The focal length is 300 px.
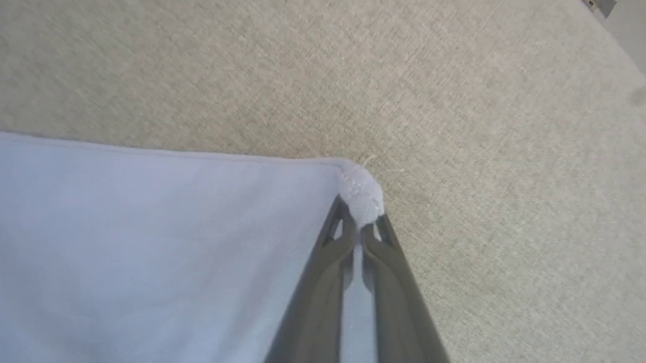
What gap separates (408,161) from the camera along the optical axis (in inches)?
5.68

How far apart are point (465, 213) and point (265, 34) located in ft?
0.42

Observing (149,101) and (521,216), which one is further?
(521,216)

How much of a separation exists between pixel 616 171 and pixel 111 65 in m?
0.27

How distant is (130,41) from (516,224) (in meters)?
0.20

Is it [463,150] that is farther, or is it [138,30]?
[463,150]

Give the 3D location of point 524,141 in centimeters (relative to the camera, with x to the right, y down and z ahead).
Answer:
(10.8, -2.1, 15.3)

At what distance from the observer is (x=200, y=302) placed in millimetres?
139

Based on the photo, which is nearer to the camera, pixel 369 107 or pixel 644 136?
pixel 369 107

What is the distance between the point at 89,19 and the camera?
0.12 metres

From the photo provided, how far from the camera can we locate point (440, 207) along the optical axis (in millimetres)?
148

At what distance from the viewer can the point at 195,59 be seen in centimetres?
12.8

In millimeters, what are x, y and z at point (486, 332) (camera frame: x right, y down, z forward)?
(87, 80, 154)

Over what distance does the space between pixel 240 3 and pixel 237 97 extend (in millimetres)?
41

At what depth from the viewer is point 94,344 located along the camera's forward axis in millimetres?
133

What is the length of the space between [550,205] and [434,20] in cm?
11.8

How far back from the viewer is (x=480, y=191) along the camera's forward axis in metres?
0.15

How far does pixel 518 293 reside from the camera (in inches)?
6.15

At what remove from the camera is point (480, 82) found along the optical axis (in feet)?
0.49

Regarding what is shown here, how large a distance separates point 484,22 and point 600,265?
15.6 centimetres

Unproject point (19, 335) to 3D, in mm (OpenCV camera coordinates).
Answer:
(-125, 64, 128)
